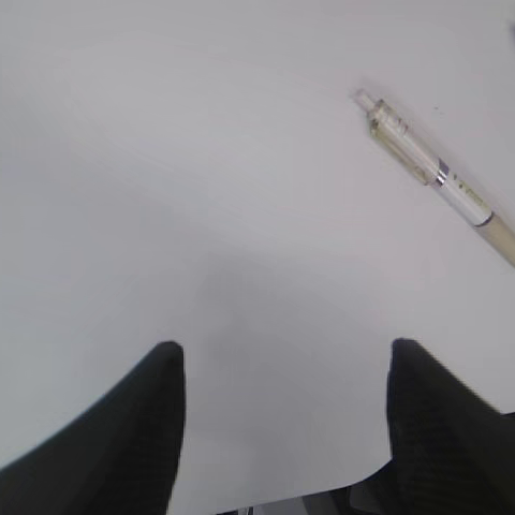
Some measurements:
### left or right of the jaws: the beige-grip pen at column 390, row 129
Right.

### Which way in the onboard image, up or down, gets the tool pointing at the beige-grip pen at column 390, row 129?
Up.

### I need the approach-axis distance from the fingertips to the beige-grip pen at column 390, row 129.
Roughly 166 millimetres.

